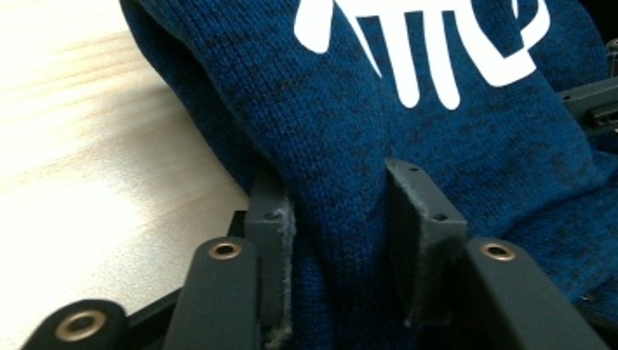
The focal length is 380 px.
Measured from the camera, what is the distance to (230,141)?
0.101 meters

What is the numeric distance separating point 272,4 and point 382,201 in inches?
2.07

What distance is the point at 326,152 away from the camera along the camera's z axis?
0.084m

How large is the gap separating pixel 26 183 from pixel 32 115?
0.075ft

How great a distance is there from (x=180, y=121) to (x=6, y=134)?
0.160 feet

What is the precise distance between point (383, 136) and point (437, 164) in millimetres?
39

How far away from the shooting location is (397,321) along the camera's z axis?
92mm

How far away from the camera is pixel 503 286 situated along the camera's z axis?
0.205 feet

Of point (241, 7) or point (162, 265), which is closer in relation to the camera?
point (241, 7)

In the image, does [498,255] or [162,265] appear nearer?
[498,255]

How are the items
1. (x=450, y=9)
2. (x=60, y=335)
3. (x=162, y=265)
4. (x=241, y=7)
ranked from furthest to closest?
1. (x=450, y=9)
2. (x=162, y=265)
3. (x=241, y=7)
4. (x=60, y=335)

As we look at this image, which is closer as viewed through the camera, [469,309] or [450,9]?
[469,309]

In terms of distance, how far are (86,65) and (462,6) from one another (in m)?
0.138

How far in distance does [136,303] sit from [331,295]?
51mm

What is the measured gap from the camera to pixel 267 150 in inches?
3.28

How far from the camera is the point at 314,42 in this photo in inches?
3.46

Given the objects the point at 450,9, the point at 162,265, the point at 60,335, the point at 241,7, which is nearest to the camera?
the point at 60,335

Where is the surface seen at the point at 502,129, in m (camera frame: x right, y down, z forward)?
(0.074, -0.017, 0.145)

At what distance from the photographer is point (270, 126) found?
0.266 feet

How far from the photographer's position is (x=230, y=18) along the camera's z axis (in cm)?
8.1

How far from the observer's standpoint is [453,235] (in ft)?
0.243

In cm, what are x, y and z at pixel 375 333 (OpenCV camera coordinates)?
(1.6, 3.8, 9.1)

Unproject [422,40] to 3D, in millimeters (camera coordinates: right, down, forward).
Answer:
(39, -46, 130)
